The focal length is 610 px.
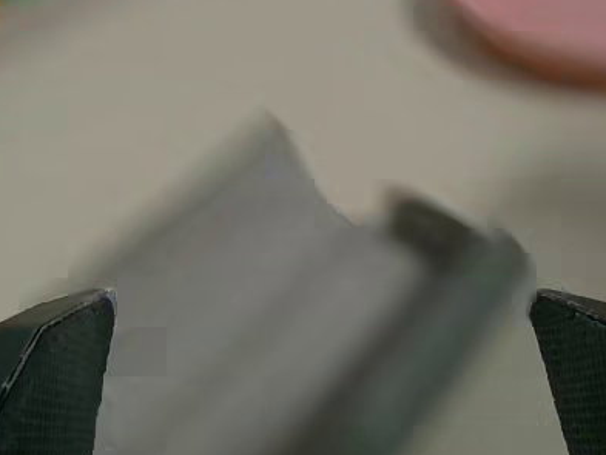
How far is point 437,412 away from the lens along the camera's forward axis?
0.610ft

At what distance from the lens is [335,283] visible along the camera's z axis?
8.95 inches

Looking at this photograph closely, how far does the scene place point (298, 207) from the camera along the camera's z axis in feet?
0.832

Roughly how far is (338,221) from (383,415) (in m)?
0.086

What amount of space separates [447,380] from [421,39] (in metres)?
0.209

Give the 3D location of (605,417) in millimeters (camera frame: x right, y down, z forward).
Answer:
(41, 26, 82)

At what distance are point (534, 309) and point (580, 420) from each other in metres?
0.021

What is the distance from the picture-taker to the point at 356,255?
0.236 m

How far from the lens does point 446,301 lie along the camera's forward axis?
0.217 meters

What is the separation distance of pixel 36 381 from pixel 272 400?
13.5 cm

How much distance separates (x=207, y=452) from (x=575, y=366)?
4.99 inches

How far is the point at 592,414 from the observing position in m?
0.086

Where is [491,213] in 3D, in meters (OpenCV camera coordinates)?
(0.074, -0.005, 0.244)

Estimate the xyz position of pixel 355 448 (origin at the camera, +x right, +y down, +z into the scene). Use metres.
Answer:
(0.016, 0.066, 0.181)

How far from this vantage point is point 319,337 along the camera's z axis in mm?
212

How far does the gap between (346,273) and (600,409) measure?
14.8 cm

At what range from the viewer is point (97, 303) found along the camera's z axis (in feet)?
0.308

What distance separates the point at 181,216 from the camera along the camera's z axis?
0.253 meters
